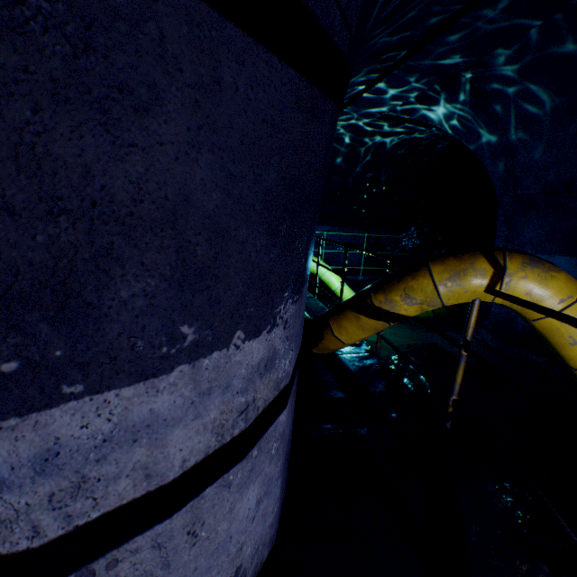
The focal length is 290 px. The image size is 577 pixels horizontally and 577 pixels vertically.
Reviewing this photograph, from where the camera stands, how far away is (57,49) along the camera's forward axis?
419mm

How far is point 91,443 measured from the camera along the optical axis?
62 centimetres

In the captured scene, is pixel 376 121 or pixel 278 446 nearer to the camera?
pixel 278 446

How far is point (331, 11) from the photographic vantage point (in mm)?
791

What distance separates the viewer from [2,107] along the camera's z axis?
406mm

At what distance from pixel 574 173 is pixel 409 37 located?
10.0ft

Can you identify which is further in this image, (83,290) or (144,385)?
(144,385)

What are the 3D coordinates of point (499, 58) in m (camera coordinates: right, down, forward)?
(2.75, -3.01, 3.77)

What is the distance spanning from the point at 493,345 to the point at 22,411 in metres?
6.63

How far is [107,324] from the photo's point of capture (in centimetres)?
58

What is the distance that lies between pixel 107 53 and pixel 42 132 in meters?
0.16

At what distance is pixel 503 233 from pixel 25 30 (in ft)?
21.7

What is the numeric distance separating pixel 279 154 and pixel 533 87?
5.13 meters

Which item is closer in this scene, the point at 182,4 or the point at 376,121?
the point at 182,4

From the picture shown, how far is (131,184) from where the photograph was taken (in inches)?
21.0

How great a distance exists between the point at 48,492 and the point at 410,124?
7831mm

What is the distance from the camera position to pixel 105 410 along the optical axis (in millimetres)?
623

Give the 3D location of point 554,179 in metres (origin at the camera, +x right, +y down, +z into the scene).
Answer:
(4.06, -1.66, 4.40)

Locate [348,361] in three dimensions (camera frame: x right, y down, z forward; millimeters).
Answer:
(718, 869, 3453)

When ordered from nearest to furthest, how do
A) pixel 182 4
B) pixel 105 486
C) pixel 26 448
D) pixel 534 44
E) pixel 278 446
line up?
pixel 182 4 → pixel 26 448 → pixel 105 486 → pixel 278 446 → pixel 534 44

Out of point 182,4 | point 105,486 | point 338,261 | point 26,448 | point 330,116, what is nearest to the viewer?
point 182,4

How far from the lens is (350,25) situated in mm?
907

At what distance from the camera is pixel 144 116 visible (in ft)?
1.68
